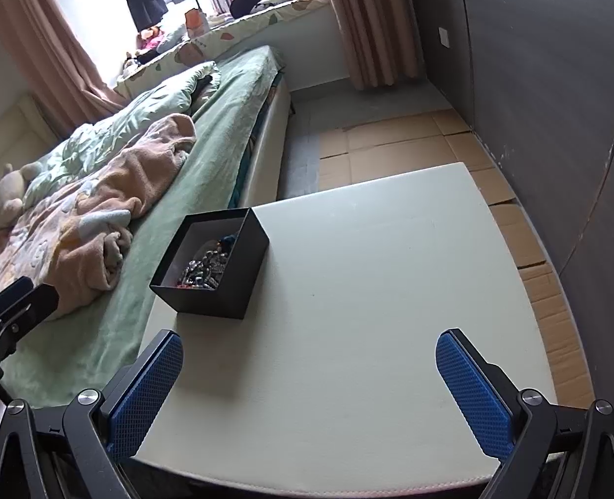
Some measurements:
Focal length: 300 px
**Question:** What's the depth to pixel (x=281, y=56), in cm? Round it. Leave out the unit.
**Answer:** 147

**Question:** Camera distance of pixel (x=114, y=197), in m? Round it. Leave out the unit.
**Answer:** 0.53

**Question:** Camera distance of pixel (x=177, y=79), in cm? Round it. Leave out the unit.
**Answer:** 90

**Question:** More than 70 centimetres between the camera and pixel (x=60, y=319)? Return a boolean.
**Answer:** False

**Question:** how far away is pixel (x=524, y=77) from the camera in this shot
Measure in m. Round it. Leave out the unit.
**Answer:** 0.54

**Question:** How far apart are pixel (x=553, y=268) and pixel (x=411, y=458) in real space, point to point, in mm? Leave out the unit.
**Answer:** 739

